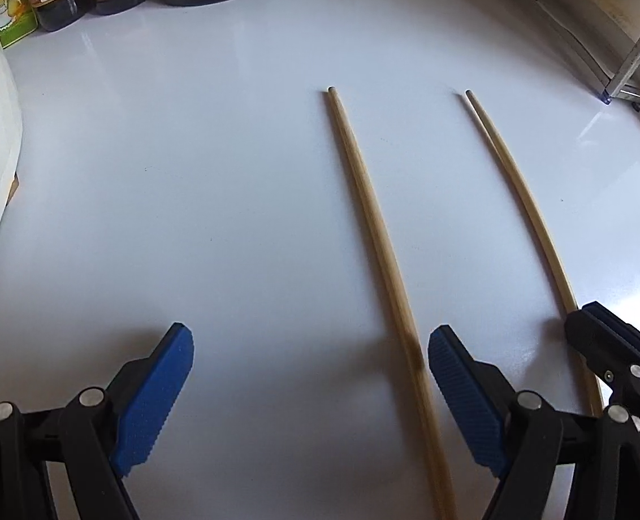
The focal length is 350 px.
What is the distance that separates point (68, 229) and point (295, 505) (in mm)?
158

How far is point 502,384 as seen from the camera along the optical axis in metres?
0.080

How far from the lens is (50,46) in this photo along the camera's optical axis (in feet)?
0.646

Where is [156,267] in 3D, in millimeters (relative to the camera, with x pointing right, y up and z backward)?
(-69, -4, -134)

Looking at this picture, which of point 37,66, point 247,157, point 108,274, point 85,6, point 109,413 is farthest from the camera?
point 85,6

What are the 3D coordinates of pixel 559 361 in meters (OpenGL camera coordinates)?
(0.112, -0.050, -0.130)

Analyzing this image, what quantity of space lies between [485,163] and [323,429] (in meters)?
0.152

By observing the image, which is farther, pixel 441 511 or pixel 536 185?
pixel 536 185

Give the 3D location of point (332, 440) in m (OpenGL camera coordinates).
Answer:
(0.005, -0.066, -0.116)

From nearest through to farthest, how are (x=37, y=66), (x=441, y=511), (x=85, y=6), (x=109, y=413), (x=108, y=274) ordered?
1. (x=109, y=413)
2. (x=441, y=511)
3. (x=108, y=274)
4. (x=37, y=66)
5. (x=85, y=6)

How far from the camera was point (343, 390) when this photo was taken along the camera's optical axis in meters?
0.123

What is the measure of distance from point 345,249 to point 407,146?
0.221ft

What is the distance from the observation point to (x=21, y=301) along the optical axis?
0.398 feet

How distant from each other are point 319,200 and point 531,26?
0.319m

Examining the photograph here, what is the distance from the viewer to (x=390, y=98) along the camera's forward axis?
17.9 cm

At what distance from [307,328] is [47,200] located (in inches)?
5.99

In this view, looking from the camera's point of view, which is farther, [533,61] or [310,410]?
[533,61]

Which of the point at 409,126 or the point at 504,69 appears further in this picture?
the point at 504,69

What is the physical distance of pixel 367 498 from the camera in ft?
0.353

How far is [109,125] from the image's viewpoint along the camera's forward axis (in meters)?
0.161

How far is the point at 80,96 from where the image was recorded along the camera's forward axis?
0.170 meters

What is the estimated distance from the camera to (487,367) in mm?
87

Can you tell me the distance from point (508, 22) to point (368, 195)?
0.892ft
